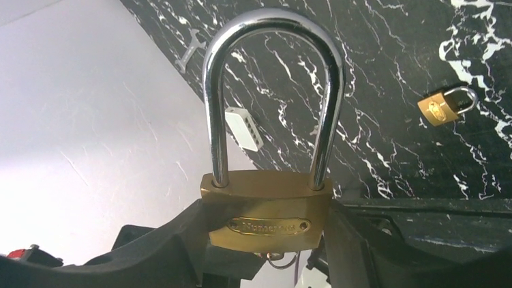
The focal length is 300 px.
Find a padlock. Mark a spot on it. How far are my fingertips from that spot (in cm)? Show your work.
Where the fingertips would meet: at (268, 204), depth: about 14.9 cm
Padlock: at (277, 200), depth: about 12.4 cm
Forward = object depth - fingertip depth = 12.4 - 14.9 = -2.5 cm
Right of the fingertips: about 0.4 cm
Down from the fingertips: about -0.5 cm
Distance = sqrt(forward^2 + right^2 + down^2) = sqrt((-2.5)^2 + 0.4^2 + (-0.5)^2) = 2.6 cm
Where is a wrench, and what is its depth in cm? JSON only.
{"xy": [194, 44], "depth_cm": 58.9}
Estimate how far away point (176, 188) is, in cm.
77.1
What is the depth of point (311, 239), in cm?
14.2
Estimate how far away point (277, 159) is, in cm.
69.4
